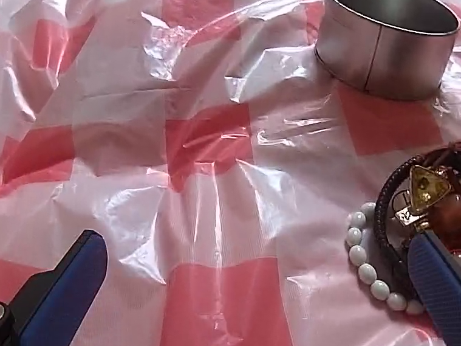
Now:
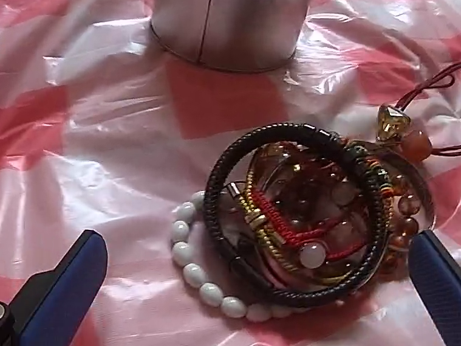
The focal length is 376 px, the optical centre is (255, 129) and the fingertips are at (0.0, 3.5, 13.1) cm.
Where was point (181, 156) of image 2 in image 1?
[356, 171]
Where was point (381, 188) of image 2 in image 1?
out of view
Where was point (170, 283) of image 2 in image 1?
[346, 277]
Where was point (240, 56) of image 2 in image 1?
[399, 86]
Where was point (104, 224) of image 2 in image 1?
[293, 225]
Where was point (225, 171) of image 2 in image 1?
[393, 187]
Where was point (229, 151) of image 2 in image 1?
[398, 170]
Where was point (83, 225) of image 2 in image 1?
[278, 224]
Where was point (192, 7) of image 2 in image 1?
[360, 40]
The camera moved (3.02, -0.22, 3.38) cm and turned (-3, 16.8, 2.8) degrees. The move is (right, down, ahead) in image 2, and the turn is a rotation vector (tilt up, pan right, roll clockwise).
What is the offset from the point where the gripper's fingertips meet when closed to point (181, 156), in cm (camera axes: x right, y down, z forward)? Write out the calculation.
Same point in image 1: (356, 171)
Lens distortion: small
Without the rotation = (356, 171) rotated by (3, -16.8, -2.8) degrees = (245, 148)
Parallax in x = 245 − 181 = 64 px
Pixels from centre = 245 − 255 = -10 px
Depth = (focal length × move right − pixels from centre × move ahead) / parallax = (376 × 3.02 − (-10) × 3.38) / 64 = (1135.52 − (-33.8)) / 64 = 1169.32 / 64 = 18.3 cm
Right of the camera = (x − centre x) × depth / focal length = (181 − 255) × 18.3 / 376 = -3.6 cm
Down from the camera = (y − centre y) × depth / focal length = (156 − 129) × 18.3 / 376 = 1.3 cm
From the fingertips = (right, down, depth) − fingertips = (-3.6, 1.3, 18.3) − (0.0, 3.5, 13.1) = (-3.6, -2.2, 5.2) cm
Would closing now pinch that exact spot? no
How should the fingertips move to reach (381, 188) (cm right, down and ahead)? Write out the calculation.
Same point in image 1: out of view, so can't triangulate
Estimated depth ≈ 15.5 cm
Right of the camera ≈ 5.5 cm
Down from the camera ≈ 2.5 cm
From the fingertips = (right, down, depth) − fingertips = (5.5, 2.5, 15.5) − (0.0, 3.5, 13.1) = (5.5, -1.0, 2.4) cm
Would closing now pinch that exact spot? no
